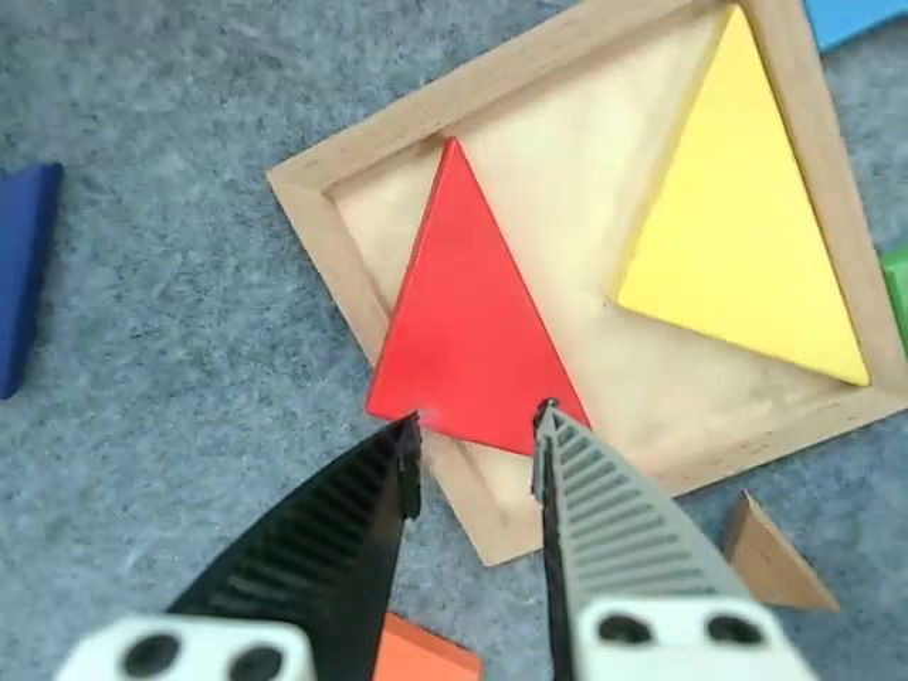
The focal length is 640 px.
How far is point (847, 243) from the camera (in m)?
0.153
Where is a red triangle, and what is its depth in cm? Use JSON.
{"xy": [468, 358], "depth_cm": 15.9}
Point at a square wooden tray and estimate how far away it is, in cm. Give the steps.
Position in the image: (562, 117)
Edge pixels: (514, 40), (688, 490)
Size in pixels = sqrt((688 - 514)^2 + (490 - 40)^2) = 482 px
Physical size: about 12.2 cm
Depth = focal length * physical size / size in pixels = 640 * 12.2 / 482 = 16.2 cm
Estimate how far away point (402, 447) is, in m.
0.120
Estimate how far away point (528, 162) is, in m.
0.155
